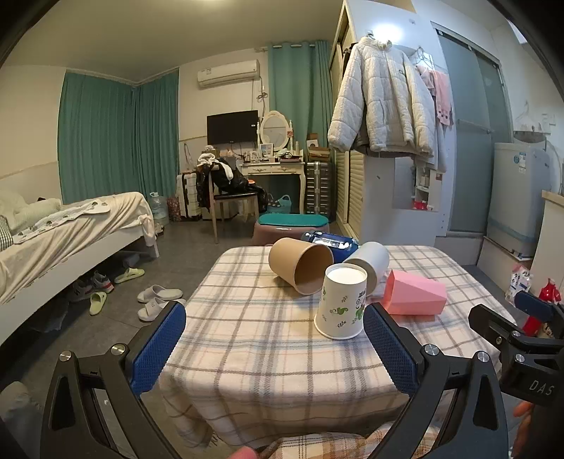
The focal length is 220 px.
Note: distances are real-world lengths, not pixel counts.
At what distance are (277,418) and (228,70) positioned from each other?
3360 millimetres

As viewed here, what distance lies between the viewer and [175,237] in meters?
2.228

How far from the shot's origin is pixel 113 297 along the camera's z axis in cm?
113.8

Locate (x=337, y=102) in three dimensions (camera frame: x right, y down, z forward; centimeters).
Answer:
(33.0, -71.9, 92.1)

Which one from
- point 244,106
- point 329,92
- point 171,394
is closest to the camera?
point 171,394

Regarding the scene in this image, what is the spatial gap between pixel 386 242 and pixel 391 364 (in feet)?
4.742

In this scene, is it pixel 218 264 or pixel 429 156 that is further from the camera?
pixel 429 156

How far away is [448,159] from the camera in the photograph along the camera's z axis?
107.1 centimetres

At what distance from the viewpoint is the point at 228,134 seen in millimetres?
2672

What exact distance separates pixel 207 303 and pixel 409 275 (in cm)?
32.0

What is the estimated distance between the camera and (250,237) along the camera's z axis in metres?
2.165

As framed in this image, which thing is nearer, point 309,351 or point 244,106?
point 309,351

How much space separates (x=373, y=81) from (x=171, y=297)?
1674 mm

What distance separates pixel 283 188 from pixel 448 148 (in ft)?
6.369

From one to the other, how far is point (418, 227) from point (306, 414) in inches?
57.76

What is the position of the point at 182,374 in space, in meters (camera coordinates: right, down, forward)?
(-0.106, 0.153, 0.202)

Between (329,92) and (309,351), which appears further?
(329,92)

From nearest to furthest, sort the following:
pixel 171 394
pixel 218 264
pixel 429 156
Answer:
pixel 171 394, pixel 218 264, pixel 429 156

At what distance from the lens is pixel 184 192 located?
2708mm

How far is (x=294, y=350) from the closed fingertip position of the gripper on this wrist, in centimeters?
15.1

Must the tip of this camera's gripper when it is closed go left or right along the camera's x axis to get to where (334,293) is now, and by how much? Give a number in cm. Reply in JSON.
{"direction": "right", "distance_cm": 7.1}

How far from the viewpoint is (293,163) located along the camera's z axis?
2.341 meters

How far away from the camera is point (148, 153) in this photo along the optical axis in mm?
3028

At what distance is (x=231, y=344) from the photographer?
0.254 metres

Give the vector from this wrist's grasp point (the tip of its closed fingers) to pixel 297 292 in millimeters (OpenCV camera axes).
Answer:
(41, 51, 231)

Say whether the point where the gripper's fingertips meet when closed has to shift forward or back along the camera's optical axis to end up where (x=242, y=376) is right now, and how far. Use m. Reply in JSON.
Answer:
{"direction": "forward", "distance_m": 0.076}

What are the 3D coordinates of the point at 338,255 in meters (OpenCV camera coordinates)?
(0.120, 0.024, 0.391)
